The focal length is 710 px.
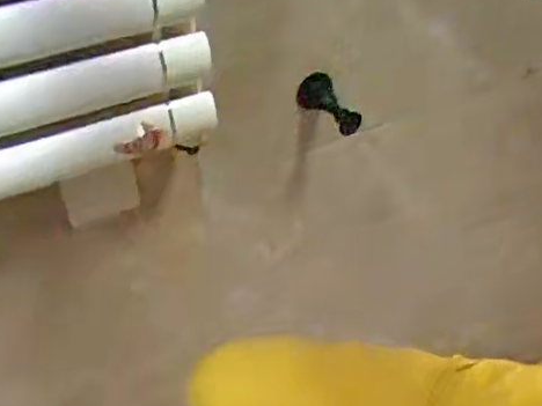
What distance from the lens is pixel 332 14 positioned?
2.588ft

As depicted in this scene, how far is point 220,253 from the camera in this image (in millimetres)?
1043

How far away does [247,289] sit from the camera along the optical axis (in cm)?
110.4

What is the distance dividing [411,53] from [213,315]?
1.625ft

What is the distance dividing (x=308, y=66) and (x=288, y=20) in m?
0.103

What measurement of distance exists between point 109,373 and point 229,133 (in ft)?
1.516

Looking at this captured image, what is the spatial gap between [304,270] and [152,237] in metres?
0.274

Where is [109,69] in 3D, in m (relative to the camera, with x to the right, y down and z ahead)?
(-0.142, -0.117, 0.632)

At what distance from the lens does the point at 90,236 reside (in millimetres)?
922

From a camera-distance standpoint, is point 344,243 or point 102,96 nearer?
point 102,96

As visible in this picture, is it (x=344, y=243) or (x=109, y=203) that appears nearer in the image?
(x=109, y=203)

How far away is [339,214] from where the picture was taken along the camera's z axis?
1.079 m

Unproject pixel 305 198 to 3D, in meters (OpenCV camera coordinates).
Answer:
(0.050, -0.007, 1.035)

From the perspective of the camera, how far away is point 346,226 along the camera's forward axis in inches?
43.18

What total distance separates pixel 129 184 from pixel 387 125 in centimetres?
35.9

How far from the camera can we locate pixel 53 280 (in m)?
0.957

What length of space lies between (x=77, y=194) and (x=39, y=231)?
0.080m

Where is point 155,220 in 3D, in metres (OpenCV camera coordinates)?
(-0.151, 0.023, 0.943)

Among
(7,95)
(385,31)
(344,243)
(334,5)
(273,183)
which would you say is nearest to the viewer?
(7,95)

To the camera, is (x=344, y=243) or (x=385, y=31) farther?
(x=344, y=243)

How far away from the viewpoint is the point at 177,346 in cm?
112.3

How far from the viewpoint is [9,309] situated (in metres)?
0.970

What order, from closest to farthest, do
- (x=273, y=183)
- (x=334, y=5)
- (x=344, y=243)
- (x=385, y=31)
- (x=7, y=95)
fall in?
(x=7, y=95) → (x=334, y=5) → (x=385, y=31) → (x=273, y=183) → (x=344, y=243)
